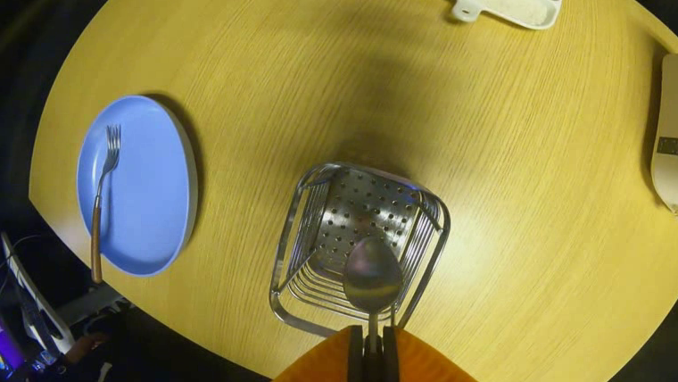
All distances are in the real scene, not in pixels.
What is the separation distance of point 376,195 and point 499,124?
12.7 centimetres

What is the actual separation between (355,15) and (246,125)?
159 mm

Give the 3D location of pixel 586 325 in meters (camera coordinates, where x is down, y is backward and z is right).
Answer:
(0.167, -0.204, 0.274)

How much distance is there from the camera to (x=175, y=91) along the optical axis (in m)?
0.274

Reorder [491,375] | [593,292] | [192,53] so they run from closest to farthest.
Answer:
[593,292], [491,375], [192,53]

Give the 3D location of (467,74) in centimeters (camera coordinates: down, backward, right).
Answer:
(-12.1, -22.0, 10.7)

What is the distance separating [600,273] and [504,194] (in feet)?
0.527

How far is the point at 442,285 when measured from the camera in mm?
234

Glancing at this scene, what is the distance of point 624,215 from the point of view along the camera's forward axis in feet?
0.632

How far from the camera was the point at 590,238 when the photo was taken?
203 millimetres

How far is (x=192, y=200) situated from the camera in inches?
9.96

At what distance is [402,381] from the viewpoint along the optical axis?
0.080m

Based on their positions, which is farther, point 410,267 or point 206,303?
point 206,303

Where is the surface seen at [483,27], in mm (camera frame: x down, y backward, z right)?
(-186, -213, 128)

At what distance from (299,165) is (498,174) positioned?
0.560ft

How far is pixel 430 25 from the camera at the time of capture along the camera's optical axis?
223 millimetres

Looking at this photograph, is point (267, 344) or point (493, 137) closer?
point (493, 137)

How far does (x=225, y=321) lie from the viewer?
28.3cm

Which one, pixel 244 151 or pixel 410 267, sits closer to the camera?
pixel 410 267

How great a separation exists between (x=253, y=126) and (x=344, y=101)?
0.087 meters

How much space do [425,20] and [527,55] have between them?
103mm

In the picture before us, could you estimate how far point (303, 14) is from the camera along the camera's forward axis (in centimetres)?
24.3

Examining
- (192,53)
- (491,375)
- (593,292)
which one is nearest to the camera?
(593,292)
